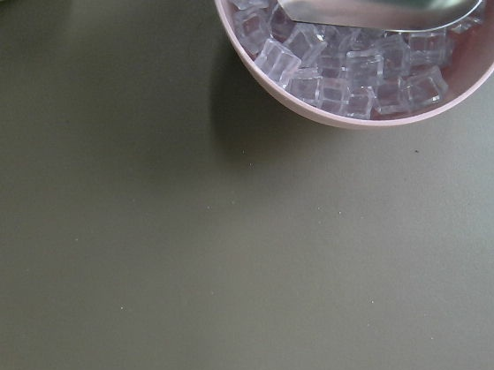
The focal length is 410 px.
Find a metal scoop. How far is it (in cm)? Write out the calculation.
Location: (391, 15)
Edge pixels: (289, 15), (465, 15)
Apparent size = 465 - 289 = 176 px
Real size: about 11.4 cm
Depth = focal length * real size / apparent size = 410 * 11.4 / 176 = 26.6 cm
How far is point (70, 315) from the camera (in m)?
0.312
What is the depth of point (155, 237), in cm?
32.1
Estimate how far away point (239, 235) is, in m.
0.328
